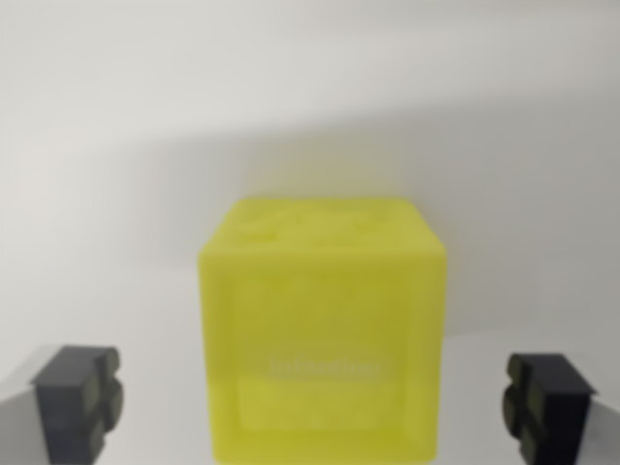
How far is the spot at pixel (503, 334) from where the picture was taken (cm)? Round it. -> 17 centimetres
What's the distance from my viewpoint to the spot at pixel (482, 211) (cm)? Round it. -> 15 centimetres
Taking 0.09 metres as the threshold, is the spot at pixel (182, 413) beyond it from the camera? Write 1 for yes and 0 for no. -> 1
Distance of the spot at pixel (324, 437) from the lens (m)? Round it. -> 0.12 metres
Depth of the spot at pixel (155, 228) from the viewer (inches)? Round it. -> 6 inches
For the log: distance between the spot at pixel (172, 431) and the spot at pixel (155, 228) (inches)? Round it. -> 3 inches
